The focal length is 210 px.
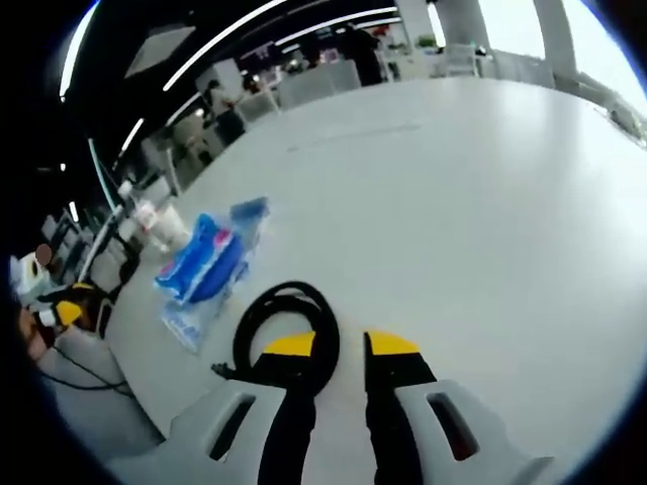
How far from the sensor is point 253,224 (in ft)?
0.876

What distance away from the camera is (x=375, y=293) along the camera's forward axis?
16.6 cm

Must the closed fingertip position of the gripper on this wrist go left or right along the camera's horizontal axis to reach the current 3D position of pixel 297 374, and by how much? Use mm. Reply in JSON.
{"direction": "left", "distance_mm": 24}

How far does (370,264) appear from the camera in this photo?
0.612 feet

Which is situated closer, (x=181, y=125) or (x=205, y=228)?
(x=205, y=228)

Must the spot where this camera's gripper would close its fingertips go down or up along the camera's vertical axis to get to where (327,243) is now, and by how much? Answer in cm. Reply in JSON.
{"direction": "up", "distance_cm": 4.9}

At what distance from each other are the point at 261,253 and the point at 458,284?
0.691 ft

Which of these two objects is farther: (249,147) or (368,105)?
(249,147)

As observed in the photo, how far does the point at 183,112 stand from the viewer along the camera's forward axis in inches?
116.40

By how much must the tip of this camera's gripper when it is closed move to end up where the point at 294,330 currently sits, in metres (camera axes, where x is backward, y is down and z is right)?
(-0.038, 0.023, -0.043)

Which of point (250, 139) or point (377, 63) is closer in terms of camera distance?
point (250, 139)

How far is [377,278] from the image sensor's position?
0.175m

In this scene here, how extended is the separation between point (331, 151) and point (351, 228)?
21.4cm

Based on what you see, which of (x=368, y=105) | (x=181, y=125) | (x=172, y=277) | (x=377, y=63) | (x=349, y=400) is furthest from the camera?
(x=181, y=125)

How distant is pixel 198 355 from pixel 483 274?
0.286m

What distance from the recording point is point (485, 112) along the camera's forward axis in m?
0.325

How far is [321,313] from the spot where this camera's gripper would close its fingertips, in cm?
3.9

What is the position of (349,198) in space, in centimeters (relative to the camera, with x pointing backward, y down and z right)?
(-26.0, -4.7, 2.0)

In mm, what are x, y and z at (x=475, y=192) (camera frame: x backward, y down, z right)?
(-197, -49, 158)

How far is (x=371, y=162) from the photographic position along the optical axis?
0.302 m

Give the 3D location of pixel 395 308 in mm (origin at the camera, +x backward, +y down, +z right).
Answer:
(-152, 54, 47)

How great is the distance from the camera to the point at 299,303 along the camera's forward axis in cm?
17.5

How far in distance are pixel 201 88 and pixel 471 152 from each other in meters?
4.455

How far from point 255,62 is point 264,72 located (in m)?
0.264

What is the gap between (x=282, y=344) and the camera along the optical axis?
0.088 metres

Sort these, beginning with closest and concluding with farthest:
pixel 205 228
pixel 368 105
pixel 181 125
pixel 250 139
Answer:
pixel 205 228 < pixel 368 105 < pixel 250 139 < pixel 181 125

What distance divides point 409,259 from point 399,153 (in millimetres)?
192
